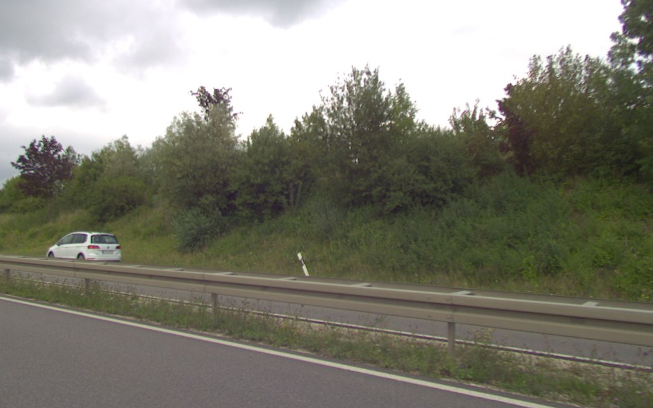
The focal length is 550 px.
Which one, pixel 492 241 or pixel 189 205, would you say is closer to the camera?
pixel 492 241

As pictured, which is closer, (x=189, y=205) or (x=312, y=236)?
(x=312, y=236)

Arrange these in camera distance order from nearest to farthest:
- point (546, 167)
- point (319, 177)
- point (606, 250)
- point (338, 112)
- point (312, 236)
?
point (606, 250) < point (546, 167) < point (312, 236) < point (338, 112) < point (319, 177)

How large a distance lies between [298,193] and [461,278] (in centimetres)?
1114

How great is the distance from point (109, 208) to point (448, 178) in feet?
89.7

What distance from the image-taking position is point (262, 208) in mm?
30410

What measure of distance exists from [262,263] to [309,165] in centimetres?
549

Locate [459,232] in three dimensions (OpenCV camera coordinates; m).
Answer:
(5.17, 1.10, 22.30)

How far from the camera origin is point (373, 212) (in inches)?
1019

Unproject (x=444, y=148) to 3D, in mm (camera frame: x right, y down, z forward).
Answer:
(4897, -2269, 23894)

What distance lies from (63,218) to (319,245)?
3224cm

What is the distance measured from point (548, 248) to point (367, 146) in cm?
966

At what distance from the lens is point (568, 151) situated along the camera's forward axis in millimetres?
24062

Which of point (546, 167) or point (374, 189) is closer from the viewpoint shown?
point (546, 167)

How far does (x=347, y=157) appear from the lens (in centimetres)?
2700

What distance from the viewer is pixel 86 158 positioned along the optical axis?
53.7 m

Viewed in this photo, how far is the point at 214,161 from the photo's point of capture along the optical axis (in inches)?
1210

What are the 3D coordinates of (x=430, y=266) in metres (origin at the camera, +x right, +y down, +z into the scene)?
(3.84, 2.30, 21.17)

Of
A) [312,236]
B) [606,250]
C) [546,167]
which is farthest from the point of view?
[312,236]

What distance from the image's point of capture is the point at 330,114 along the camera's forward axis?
28.1 m

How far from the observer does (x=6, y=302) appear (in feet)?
34.1

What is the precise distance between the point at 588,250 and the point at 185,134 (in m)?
22.0

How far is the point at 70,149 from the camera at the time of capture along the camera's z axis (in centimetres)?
6206
